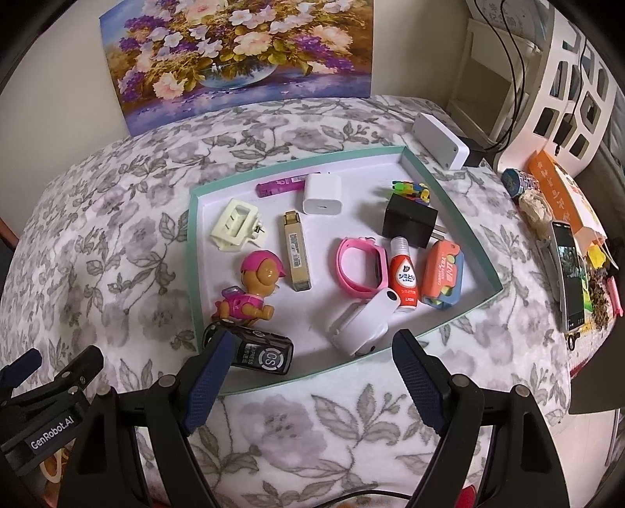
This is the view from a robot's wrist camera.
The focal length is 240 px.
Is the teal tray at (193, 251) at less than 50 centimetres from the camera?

Yes

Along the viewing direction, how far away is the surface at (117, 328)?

20.7 centimetres

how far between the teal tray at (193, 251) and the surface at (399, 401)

24.4 centimetres

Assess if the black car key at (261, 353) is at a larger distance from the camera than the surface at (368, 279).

No

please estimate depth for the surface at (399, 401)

17.6 centimetres

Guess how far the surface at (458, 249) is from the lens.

21.8 centimetres

